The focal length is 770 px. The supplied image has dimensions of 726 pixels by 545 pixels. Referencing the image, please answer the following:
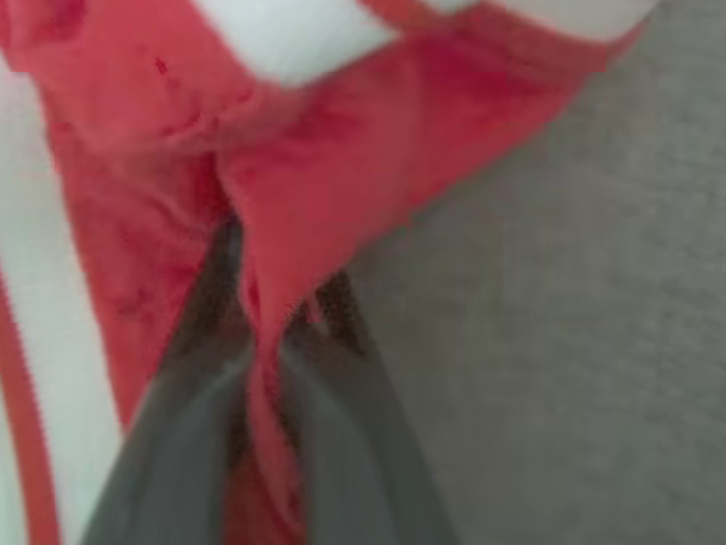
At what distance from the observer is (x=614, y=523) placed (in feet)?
0.322

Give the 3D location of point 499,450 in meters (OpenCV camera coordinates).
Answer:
(0.017, 0.023, 0.102)

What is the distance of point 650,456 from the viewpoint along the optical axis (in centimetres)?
9.9

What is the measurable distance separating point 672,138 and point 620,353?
31 millimetres

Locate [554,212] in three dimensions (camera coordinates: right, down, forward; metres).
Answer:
(0.026, -0.009, 0.109)

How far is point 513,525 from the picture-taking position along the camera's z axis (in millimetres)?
99

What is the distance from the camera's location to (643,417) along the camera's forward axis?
10.1 centimetres

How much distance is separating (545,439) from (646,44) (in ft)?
0.194

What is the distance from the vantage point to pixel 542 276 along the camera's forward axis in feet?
0.351

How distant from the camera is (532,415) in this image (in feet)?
0.336

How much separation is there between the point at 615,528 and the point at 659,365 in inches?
0.82

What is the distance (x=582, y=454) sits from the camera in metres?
0.100

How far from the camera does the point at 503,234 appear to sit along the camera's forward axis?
0.109 meters

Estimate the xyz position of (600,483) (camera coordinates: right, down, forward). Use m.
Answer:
(0.029, 0.026, 0.099)

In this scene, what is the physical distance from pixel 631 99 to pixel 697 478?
0.170 ft

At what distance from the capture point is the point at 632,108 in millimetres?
112
